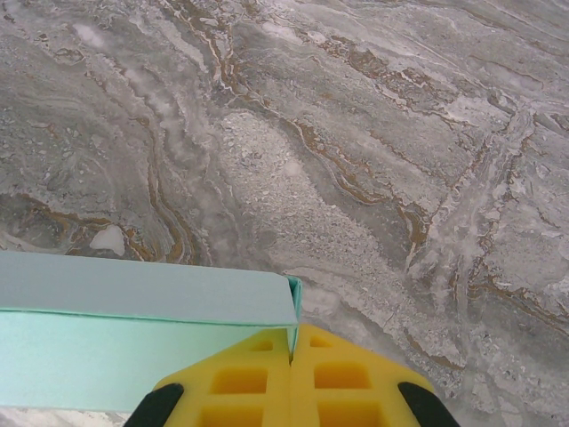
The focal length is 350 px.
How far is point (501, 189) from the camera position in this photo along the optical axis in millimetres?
256

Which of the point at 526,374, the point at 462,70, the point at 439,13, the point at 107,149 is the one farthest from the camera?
the point at 439,13

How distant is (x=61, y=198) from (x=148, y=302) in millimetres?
183

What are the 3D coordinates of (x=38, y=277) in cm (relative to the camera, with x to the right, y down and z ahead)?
(-6.0, 1.6, 8.4)

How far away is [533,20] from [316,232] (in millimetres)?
323

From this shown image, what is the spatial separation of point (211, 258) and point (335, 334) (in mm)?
88

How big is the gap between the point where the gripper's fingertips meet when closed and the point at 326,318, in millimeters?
120

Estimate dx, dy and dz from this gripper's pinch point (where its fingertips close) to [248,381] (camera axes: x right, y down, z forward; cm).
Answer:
(-0.9, 0.0, -2.0)

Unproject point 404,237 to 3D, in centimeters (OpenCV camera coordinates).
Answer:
(8.0, 1.6, 23.3)

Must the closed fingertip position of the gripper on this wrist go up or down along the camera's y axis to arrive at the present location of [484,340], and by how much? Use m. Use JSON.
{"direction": "down", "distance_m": 0.042}

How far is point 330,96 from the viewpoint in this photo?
276mm

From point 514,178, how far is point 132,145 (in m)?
0.283

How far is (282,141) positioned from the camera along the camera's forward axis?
254 millimetres

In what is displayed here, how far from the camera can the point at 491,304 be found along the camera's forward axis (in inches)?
8.68

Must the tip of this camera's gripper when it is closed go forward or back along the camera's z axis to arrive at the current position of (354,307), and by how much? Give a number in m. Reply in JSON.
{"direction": "forward", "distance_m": 0.118}

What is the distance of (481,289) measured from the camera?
0.734 ft

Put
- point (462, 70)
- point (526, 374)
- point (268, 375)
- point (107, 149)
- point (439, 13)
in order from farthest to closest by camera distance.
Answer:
point (439, 13), point (462, 70), point (107, 149), point (526, 374), point (268, 375)

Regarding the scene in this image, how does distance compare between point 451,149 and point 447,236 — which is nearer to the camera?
point 447,236

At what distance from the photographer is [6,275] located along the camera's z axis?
8.3cm

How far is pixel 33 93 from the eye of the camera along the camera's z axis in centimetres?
25.1

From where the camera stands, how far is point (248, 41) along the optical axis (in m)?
0.292

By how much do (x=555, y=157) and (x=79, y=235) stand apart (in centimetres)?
35.2

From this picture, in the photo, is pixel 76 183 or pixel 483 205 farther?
pixel 483 205

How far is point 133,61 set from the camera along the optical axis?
0.890 feet

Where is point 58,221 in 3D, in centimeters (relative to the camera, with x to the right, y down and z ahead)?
(-14.2, 0.4, 21.5)

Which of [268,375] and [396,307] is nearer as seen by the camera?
[268,375]

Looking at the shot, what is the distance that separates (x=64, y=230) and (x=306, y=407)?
21.1 cm
